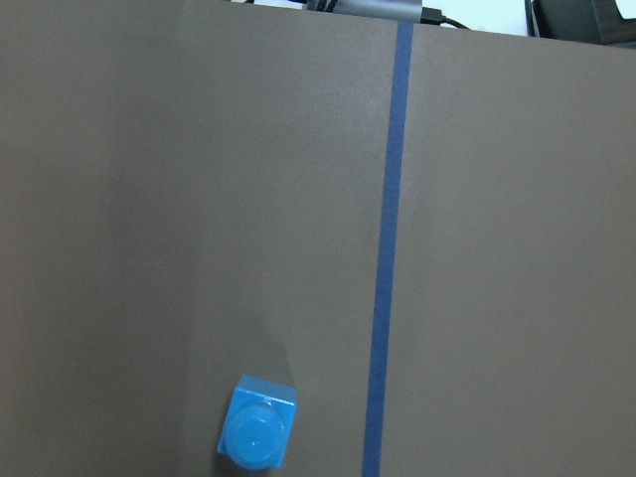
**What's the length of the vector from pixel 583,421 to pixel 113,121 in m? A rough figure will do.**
about 0.33 m

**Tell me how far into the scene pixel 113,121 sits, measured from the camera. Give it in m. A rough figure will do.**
about 0.27 m

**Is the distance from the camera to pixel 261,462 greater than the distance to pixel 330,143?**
no

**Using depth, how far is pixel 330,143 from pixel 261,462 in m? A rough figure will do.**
about 0.18 m

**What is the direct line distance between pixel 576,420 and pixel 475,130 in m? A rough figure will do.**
about 0.18 m

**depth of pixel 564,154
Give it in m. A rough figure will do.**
about 0.29 m

